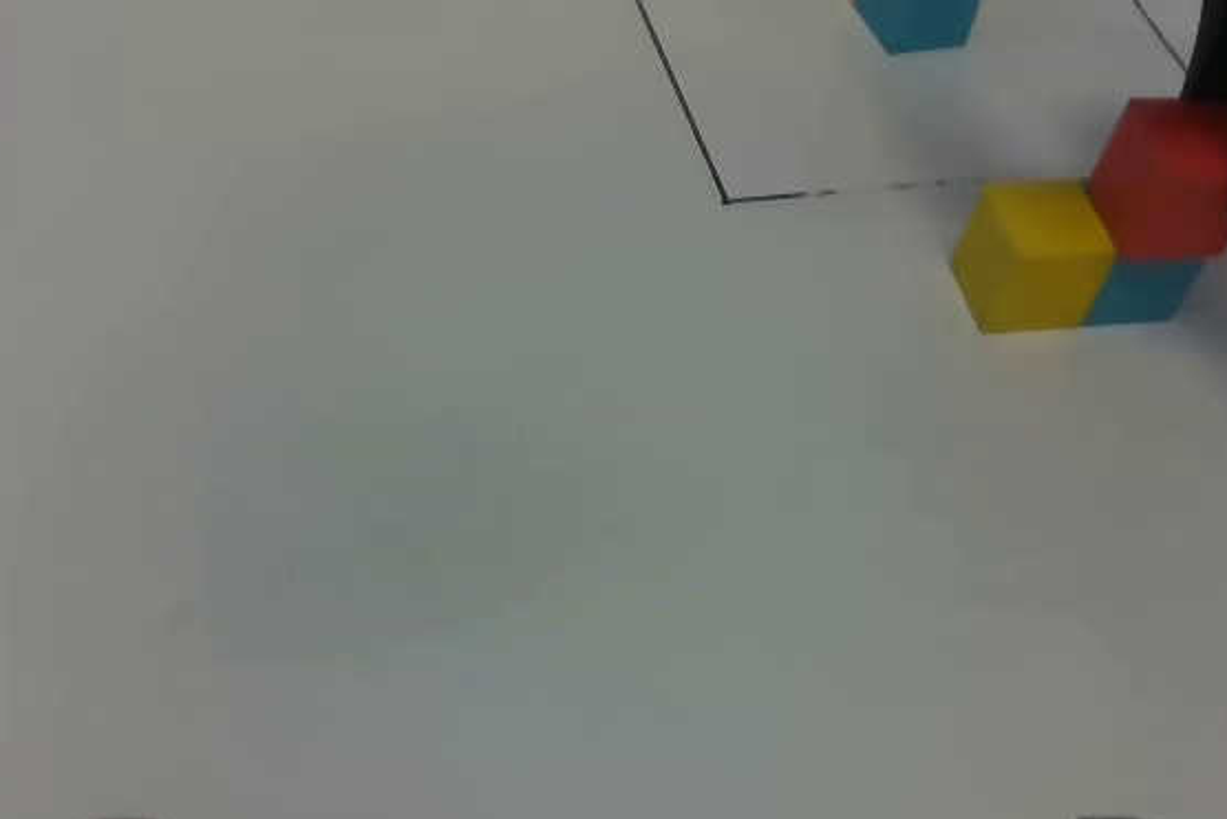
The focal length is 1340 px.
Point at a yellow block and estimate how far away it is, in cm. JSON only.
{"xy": [1031, 263], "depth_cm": 48.1}
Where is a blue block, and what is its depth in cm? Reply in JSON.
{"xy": [1144, 292], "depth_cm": 50.1}
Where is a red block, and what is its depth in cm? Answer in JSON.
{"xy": [1179, 160], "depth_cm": 45.5}
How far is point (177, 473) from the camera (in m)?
0.437
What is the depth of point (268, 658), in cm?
39.9
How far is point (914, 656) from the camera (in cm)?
41.5
